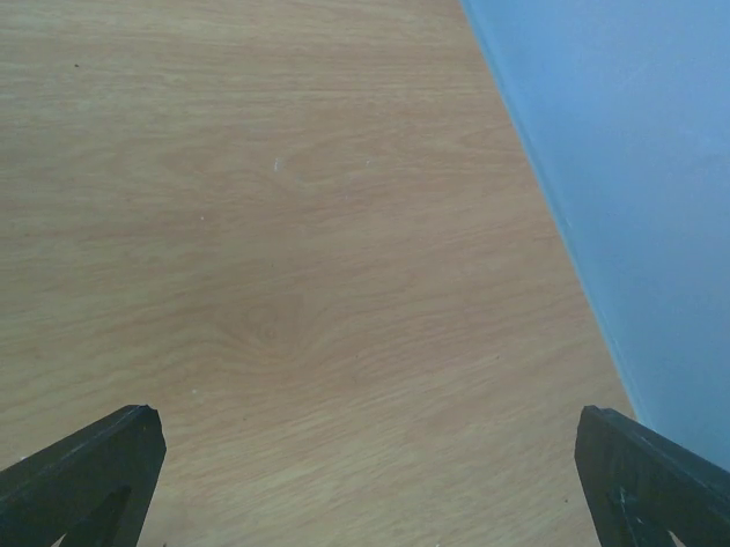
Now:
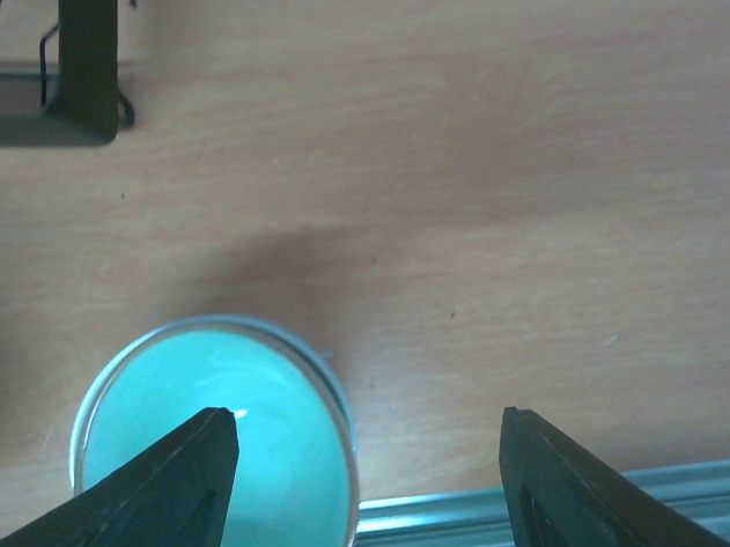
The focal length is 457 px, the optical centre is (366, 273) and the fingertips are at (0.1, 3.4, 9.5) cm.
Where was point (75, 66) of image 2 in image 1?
out of view
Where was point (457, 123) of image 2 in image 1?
[239, 367]
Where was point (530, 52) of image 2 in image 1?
[297, 290]
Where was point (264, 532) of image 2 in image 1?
out of view
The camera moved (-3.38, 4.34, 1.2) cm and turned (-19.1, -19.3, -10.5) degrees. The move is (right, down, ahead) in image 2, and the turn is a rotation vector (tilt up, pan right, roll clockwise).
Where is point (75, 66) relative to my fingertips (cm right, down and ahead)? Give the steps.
In image 1: out of view, so can't triangulate
Depth by eye ≈ 18.3 cm
Right of the camera ≈ -11.8 cm
Down from the camera ≈ -8.4 cm
From the fingertips = (right, down, depth) - fingertips = (-11.8, -8.4, 18.3) - (0.1, 3.4, 9.5) = (-11.9, -11.8, 8.8) cm
If I closed now, would that point be between the fingertips? no
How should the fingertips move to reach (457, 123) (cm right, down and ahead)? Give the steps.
In image 1: (239, 367)
Lens distortion: small
Corrected for the turn = (239, 367) rotated by (19.1, 19.3, 10.5) degrees = (397, 202)
Disparity in y = 202 - 123 = 79 px
Pixels from centre = 202 - 273 = -71 px
Depth = (focal length · move down - pixels from centre · move ahead) / disparity = (457 · 4.34 - (-71) · 1.2) / 79 = (1983.38 - (-85.2)) / 79 = 2068.58 / 79 = 26.2 cm
Right of the camera = (x - centre x) · depth / focal length = (457 - 366) · 26.2 / 457 = 5.2 cm
Down from the camera = (y - centre y) · depth / focal length = (123 - 273) · 26.2 / 457 = -8.6 cm
From the fingertips = (right, down, depth) - fingertips = (5.2, -8.6, 26.2) - (0.1, 3.4, 9.5) = (5.1, -12.0, 16.7) cm
If I closed now, would that point be between the fingertips? no
